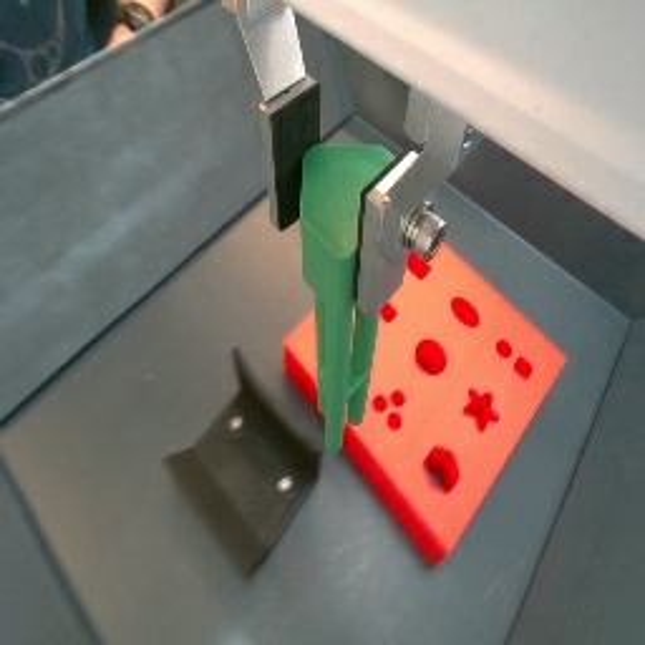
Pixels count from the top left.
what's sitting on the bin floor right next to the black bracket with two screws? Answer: a red board with shaped holes
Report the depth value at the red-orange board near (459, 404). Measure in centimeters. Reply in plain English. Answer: It's about 41 centimetres away.
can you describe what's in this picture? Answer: a gripper holds a green pronged piece above a grey bin that has a red board with variously shaped holes and a black angled holder in it.
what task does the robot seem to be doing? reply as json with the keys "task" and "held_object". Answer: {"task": "inserting a pronged peg into a board with shaped holes", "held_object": "green pronged piece"}
